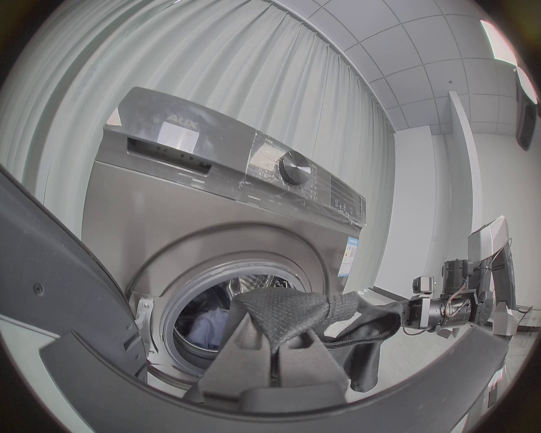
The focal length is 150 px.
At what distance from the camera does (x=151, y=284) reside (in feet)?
0.543

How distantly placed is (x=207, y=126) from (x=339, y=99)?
1.594m

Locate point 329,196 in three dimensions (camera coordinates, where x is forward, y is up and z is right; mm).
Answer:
(292, 41, 122)

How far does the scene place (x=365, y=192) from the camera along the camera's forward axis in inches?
55.04

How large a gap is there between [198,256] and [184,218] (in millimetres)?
60

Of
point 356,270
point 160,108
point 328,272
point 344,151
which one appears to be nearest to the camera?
point 160,108

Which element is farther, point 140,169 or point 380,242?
point 380,242

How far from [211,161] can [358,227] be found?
38.9 centimetres

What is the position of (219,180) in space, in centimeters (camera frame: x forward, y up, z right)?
(19.0, 4.9, -6.8)

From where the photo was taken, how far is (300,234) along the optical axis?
0.889 ft

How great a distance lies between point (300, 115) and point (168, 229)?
1.093m

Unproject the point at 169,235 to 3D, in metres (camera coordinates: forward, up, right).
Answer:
(0.169, -0.025, -0.133)

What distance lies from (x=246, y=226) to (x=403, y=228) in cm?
252.7

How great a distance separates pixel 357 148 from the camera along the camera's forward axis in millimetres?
1269

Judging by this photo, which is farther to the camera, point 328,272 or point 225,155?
point 328,272

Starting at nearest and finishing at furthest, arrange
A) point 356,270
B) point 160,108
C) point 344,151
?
point 160,108, point 344,151, point 356,270

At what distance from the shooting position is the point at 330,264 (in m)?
0.329

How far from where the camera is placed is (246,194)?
0.691ft

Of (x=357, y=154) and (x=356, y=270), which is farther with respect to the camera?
(x=356, y=270)

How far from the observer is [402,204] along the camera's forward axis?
70.58 inches

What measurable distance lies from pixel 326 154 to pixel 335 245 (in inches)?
37.06

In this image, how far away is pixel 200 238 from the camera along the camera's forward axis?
19.6 cm

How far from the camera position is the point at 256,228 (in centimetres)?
23.5
